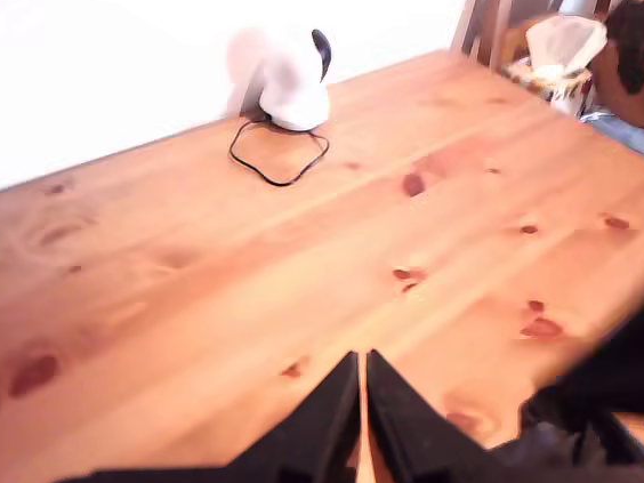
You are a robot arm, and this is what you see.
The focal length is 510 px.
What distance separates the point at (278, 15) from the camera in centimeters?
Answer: 60.2 cm.
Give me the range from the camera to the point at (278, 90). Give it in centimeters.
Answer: 61.3 cm.
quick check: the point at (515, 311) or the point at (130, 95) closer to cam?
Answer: The point at (515, 311).
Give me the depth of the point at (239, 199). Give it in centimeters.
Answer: 55.3 cm.
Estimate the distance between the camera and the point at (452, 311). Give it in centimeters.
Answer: 46.7 cm.
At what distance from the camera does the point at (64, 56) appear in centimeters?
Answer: 48.5 cm.
